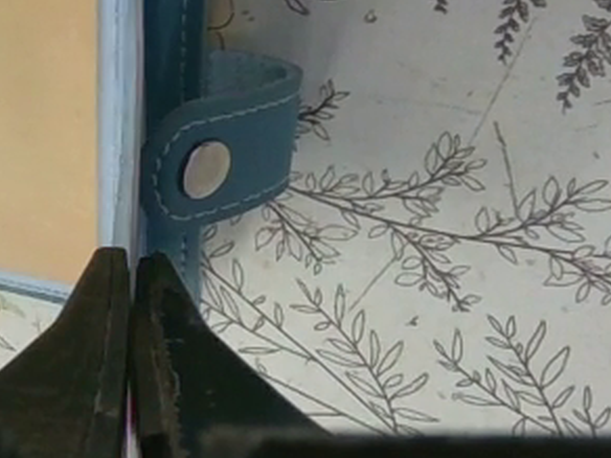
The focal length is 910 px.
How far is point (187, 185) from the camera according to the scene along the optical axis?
14.8cm

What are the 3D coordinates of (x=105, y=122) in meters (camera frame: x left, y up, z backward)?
(0.037, 0.019, -0.162)

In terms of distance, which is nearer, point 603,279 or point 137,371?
point 137,371

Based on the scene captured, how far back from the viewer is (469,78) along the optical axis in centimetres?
15.6

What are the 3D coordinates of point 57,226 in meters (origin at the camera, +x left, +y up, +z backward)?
(0.050, 0.000, -0.176)

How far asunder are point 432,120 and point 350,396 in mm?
63

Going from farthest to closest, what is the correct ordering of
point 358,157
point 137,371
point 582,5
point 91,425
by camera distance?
point 358,157, point 582,5, point 137,371, point 91,425

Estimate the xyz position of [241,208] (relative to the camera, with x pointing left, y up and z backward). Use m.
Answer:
(0.012, 0.004, -0.162)

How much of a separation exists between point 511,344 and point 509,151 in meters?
0.039

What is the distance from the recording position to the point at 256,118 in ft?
0.500

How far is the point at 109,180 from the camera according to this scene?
0.551 ft

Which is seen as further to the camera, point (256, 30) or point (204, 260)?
point (204, 260)

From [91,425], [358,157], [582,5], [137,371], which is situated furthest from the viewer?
[358,157]

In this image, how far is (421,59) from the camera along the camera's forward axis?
6.16 inches

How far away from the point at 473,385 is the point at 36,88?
10.1cm

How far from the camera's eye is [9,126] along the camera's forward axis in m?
0.168

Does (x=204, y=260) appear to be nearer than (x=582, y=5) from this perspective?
No

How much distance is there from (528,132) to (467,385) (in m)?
0.054

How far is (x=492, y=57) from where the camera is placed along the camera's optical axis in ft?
0.505

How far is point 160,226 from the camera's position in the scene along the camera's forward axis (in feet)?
0.499

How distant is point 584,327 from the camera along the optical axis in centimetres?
17.4

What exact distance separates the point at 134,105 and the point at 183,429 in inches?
3.66
